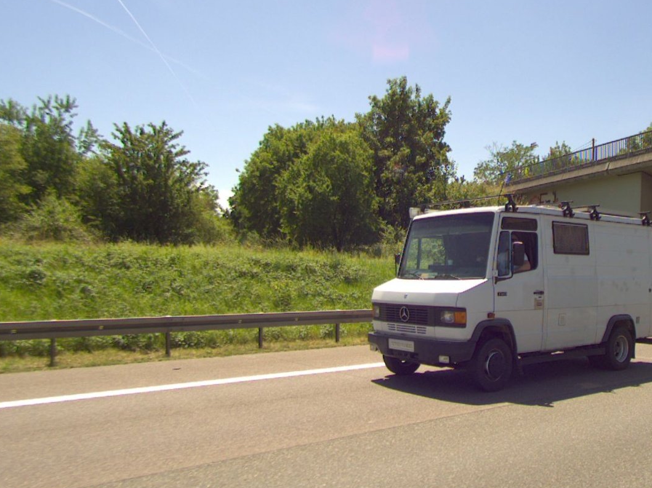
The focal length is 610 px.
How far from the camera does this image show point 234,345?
42.9 ft

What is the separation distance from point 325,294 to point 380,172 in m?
22.4

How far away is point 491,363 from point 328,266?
508 inches

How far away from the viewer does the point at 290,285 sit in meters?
17.9

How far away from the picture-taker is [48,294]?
48.5ft

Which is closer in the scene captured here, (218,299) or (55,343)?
(55,343)

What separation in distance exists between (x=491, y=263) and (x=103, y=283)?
406 inches

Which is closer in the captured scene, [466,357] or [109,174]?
[466,357]

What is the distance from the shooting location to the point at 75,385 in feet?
28.6

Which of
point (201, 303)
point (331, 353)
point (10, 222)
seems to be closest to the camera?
point (331, 353)

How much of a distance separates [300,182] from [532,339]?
24.4 metres

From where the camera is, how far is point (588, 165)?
2974 centimetres

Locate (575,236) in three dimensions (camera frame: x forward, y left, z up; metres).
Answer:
(9.17, -3.91, 0.12)

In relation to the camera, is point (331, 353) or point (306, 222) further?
point (306, 222)

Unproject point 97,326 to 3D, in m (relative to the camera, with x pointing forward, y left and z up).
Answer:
(11.57, 4.04, -1.45)

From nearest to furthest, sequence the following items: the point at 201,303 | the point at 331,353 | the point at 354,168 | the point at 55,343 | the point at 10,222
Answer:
the point at 331,353, the point at 55,343, the point at 201,303, the point at 10,222, the point at 354,168

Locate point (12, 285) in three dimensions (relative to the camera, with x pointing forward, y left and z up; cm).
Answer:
(1468, 690, -92)

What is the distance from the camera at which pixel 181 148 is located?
32.6m

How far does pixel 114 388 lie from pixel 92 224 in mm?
24455

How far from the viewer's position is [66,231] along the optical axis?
28918 mm

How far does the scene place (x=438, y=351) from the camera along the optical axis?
8.48 metres

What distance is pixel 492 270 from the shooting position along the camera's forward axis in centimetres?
832

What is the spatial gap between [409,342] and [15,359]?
6858 mm
